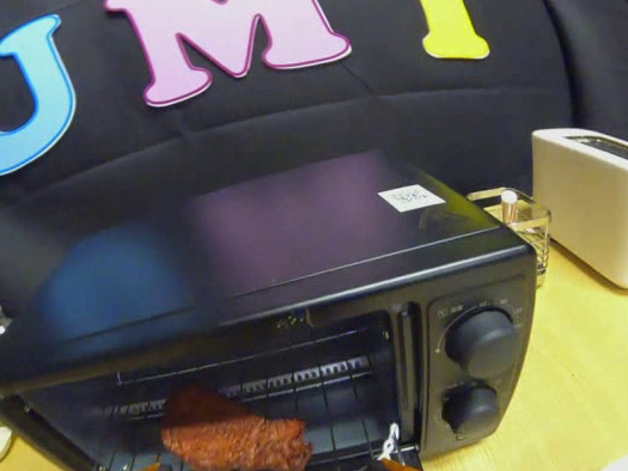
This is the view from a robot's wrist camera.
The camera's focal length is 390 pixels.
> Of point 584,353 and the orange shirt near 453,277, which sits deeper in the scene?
Not in view.
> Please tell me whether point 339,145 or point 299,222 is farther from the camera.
Point 339,145.
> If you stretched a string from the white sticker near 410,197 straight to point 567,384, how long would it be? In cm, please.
About 23.4 centimetres.
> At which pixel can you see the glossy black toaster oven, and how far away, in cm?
266,248, 21.1 centimetres
